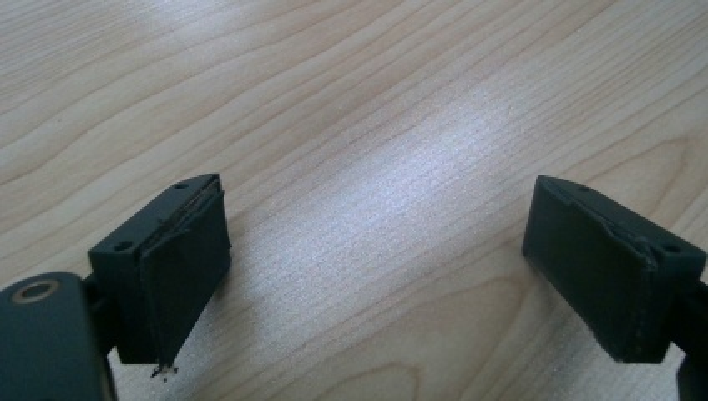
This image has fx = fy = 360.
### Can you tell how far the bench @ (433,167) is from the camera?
around 11.5 centimetres

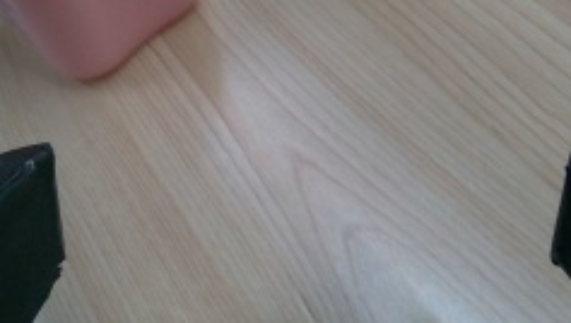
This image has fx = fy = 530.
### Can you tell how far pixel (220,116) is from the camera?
around 17.7 centimetres

